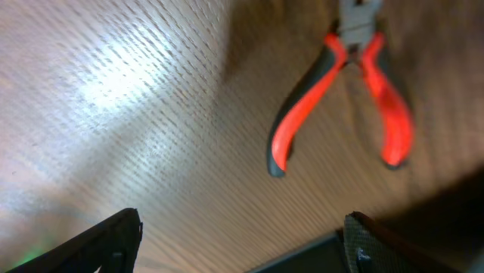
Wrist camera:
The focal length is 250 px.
Laterally, the red-handled pliers lie away from the gripper tips by 0.052 m right.
The forward distance from the fingertips along the gripper's axis to the red-handled pliers is 0.047 m.
